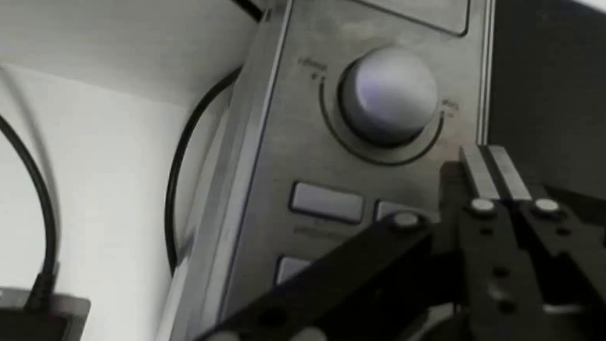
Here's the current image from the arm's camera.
1. So how far away from us is the round knob at <390, 93> in this picture?
170mm.
2. Looking at the picture, what's the actual width of the round knob at <390, 93>?
33mm.
